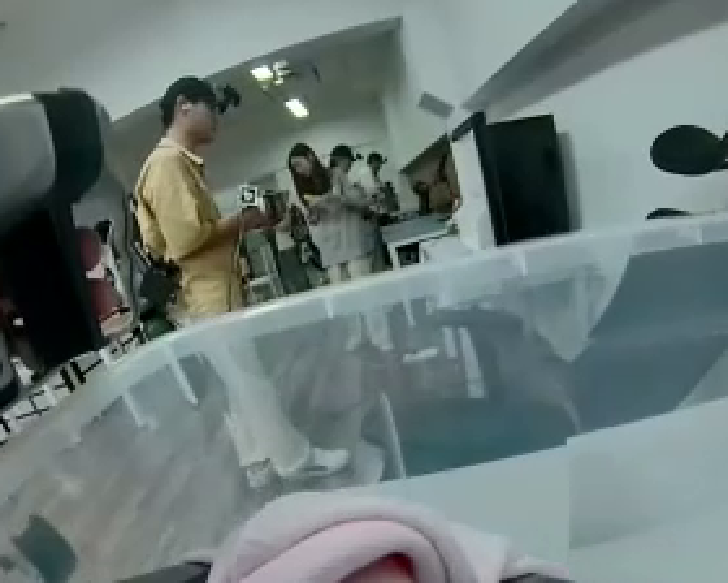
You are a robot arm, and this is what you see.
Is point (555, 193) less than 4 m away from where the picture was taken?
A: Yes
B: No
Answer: A
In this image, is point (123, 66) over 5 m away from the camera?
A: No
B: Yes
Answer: A
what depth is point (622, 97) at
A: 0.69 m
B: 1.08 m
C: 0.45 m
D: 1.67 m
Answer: B
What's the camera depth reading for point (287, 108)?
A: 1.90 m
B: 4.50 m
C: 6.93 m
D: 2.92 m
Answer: B
